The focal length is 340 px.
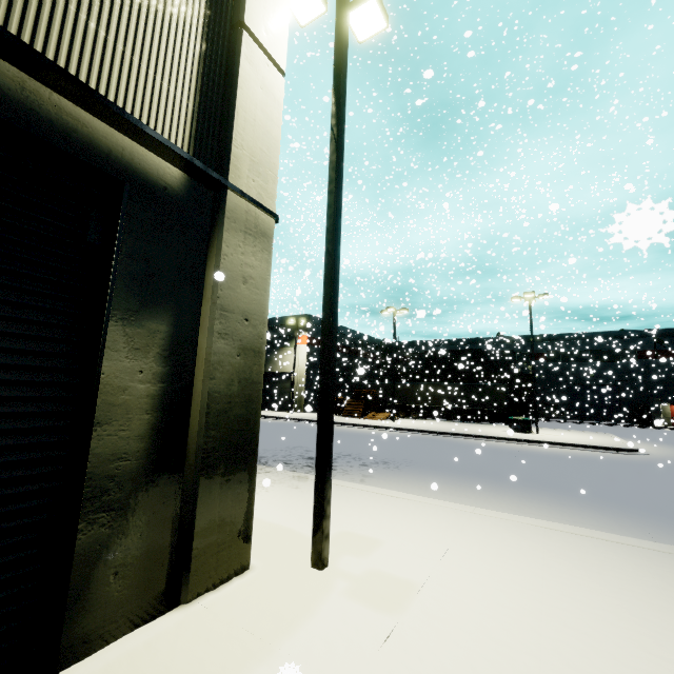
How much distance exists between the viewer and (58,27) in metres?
3.06

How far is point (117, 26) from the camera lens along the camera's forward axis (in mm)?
3502

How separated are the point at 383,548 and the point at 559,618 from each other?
2.24 m

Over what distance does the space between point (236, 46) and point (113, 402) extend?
4958 millimetres

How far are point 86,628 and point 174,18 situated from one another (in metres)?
6.54

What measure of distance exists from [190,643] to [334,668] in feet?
4.34

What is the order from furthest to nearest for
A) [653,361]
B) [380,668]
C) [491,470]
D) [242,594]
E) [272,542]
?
1. [653,361]
2. [491,470]
3. [272,542]
4. [242,594]
5. [380,668]

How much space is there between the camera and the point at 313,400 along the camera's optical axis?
125ft

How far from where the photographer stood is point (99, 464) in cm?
315

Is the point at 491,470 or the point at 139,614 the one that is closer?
the point at 139,614

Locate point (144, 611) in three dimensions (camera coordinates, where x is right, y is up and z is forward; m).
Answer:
(-1.95, -2.79, 3.42)

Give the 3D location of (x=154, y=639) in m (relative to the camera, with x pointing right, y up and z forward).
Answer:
(-1.67, -2.77, 3.08)

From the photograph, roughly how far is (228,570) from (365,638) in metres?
1.81

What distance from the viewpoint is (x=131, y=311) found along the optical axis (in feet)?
11.4

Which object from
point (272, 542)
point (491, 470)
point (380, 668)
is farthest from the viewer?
point (491, 470)

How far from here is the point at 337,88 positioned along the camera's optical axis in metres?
5.55

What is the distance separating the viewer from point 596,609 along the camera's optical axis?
12.4 ft

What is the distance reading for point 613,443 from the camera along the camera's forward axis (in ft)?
63.2

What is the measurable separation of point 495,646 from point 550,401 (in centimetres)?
4793

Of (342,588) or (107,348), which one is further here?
(342,588)

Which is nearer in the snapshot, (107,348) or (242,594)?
(107,348)

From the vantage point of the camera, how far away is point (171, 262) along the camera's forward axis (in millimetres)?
3871

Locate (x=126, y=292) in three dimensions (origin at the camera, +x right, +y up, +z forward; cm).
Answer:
(-215, 46, 344)
